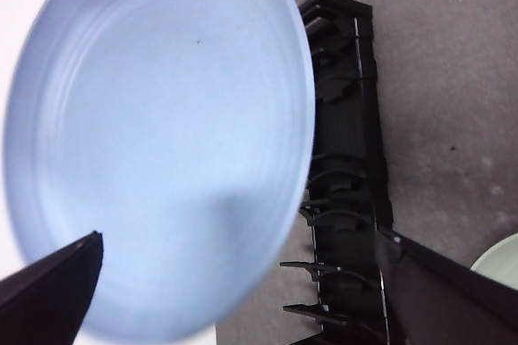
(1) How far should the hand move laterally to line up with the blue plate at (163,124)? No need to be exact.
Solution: I'd say 4 cm left.
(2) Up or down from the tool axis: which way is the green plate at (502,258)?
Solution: It's down.
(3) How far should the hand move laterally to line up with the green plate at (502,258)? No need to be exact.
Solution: I'd say 21 cm right.
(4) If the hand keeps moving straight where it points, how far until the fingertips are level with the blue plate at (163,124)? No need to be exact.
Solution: About 10 cm.
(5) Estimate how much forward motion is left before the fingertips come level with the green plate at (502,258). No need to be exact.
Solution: Still 16 cm.
